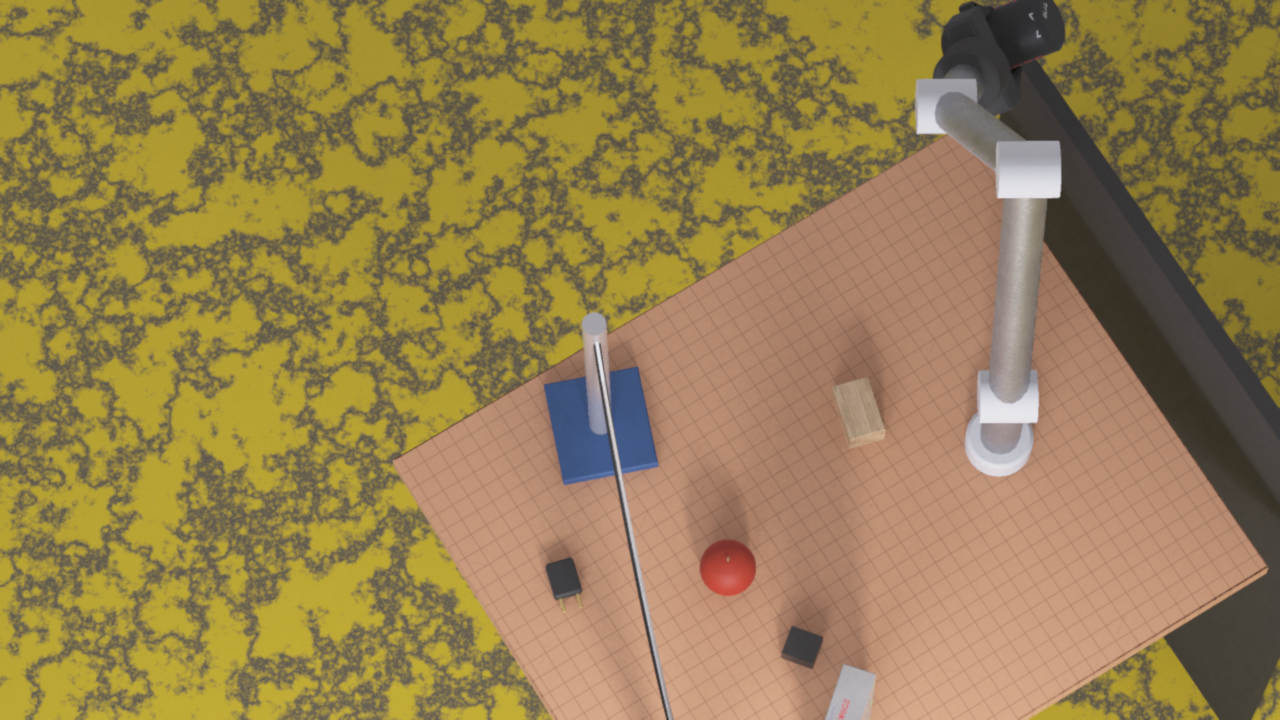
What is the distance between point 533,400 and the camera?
5.267 meters

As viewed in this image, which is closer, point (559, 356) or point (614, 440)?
point (614, 440)

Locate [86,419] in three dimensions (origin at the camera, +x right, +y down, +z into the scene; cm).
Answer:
(-72.1, 7.7, 620.4)

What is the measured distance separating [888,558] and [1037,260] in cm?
49.4

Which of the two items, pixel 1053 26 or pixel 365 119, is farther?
pixel 365 119

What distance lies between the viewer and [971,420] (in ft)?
17.125

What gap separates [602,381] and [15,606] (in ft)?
4.672

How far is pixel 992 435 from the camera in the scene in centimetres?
515.1

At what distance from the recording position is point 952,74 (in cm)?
497.5

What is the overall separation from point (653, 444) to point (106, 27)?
1.457m

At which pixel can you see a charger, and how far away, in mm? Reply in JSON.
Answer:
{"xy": [564, 581], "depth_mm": 5187}

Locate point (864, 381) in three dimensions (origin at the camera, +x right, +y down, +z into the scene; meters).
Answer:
(0.247, 0.024, 5.232)

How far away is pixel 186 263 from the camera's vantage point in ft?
20.569

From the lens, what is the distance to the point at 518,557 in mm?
5211

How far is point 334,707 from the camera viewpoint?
607.9 centimetres

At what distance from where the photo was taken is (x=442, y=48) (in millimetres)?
6360

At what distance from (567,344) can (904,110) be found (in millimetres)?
552

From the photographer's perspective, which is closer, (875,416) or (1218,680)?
(875,416)
